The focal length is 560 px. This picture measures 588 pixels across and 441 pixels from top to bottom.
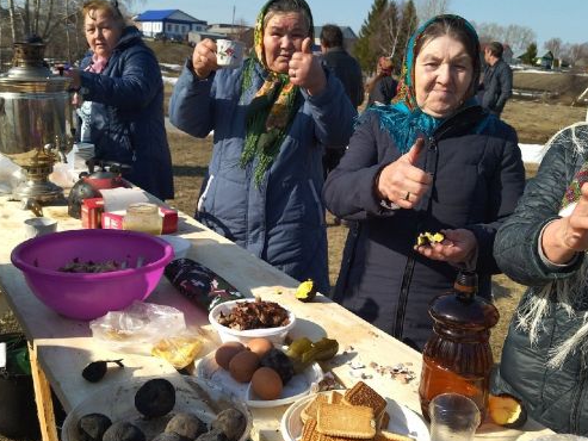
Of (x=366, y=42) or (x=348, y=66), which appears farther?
(x=366, y=42)

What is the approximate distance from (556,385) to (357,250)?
83 centimetres

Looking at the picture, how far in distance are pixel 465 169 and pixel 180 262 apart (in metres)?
1.07

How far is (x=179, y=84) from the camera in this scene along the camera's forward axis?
8.76ft

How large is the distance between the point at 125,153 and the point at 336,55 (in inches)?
148

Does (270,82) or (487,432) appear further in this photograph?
(270,82)

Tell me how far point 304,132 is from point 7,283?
1433 mm

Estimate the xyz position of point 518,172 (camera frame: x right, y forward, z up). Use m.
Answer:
(0.80, 2.02, 0.17)

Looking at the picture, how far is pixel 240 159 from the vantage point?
2689 mm

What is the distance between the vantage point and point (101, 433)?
1102 mm

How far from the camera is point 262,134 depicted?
2.63 meters

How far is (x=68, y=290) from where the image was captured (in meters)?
1.66

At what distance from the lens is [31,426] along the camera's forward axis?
2.72m

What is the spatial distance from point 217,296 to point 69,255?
0.58 meters

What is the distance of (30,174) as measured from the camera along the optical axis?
297 cm

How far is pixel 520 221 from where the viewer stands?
1514 millimetres

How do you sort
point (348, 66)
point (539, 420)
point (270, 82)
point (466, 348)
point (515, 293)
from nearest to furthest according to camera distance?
point (466, 348) → point (539, 420) → point (270, 82) → point (515, 293) → point (348, 66)

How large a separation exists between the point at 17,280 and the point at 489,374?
162 cm

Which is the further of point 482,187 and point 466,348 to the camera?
point 482,187

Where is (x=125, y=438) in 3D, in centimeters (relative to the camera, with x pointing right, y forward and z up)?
(-32, 106, -41)

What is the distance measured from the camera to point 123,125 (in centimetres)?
375

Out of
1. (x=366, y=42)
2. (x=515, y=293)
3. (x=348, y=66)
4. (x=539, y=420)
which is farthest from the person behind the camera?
(x=366, y=42)

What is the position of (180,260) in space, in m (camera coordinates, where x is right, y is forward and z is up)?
(-0.42, 2.07, -0.15)
